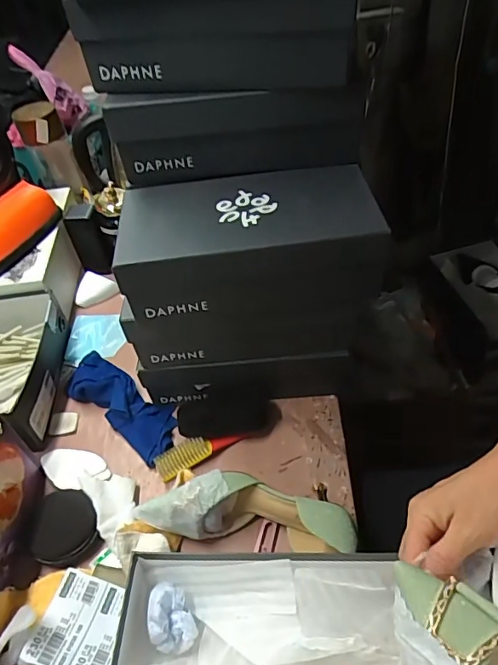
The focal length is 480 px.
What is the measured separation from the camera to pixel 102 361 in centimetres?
80.2

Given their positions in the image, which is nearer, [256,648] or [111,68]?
[256,648]

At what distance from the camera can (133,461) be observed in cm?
67.9

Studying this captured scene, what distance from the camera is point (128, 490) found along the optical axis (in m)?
0.632

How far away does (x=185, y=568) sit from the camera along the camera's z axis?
500 mm

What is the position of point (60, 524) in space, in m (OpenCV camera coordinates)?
(-0.235, 0.240, 0.590)

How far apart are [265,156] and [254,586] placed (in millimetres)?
500

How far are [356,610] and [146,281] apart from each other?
397 mm

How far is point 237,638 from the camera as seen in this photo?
465mm

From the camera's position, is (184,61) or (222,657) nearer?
(222,657)

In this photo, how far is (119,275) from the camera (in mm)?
529

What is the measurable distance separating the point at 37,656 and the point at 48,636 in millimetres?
20

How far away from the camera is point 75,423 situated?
2.393ft

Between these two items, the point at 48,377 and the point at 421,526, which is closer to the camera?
the point at 421,526

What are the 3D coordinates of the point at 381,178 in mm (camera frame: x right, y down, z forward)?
(282, -323, 1046)

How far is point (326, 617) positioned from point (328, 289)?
1.151 feet

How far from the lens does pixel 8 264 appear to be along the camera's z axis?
82.1cm

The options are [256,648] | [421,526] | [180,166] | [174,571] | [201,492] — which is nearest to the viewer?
[421,526]

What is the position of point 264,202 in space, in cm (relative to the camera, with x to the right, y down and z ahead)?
(1.8, -14.9, 57.2)

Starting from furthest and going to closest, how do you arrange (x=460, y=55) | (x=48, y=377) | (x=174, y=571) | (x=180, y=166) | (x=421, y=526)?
(x=460, y=55)
(x=48, y=377)
(x=180, y=166)
(x=174, y=571)
(x=421, y=526)

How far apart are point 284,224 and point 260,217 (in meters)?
0.031

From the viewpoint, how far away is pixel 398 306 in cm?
125.3

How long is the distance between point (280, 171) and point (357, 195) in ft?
0.378
